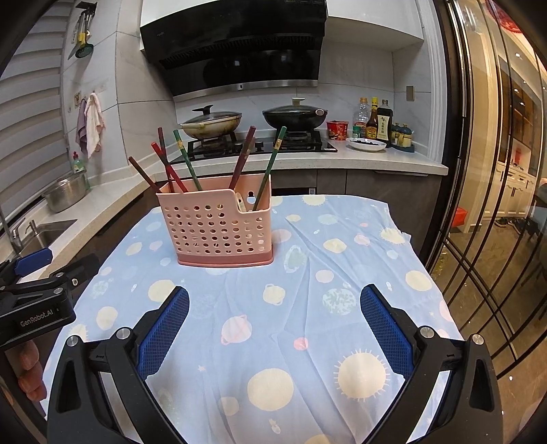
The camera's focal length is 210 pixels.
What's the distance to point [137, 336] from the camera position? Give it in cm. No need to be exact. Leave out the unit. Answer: 6
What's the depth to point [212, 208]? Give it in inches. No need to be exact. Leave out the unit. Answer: 12
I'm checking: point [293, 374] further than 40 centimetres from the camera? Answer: no
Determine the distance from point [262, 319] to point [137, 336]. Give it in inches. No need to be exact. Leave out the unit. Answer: 9
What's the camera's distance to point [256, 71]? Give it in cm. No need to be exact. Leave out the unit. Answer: 94
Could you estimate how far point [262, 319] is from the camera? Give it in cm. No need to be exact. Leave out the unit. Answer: 27
